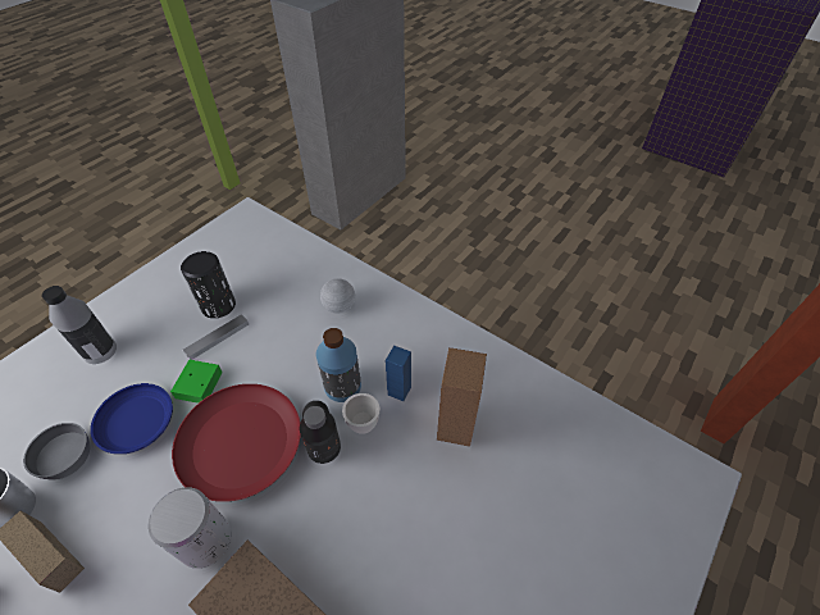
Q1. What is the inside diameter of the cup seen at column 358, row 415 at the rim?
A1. 0.051 meters

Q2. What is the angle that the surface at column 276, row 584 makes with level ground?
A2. 0°

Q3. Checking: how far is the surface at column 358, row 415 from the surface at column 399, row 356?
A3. 0.135 meters

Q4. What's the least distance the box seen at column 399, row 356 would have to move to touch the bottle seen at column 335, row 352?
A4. 0.048 meters

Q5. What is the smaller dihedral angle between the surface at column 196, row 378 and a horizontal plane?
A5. 0°

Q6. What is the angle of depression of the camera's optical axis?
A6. 50°

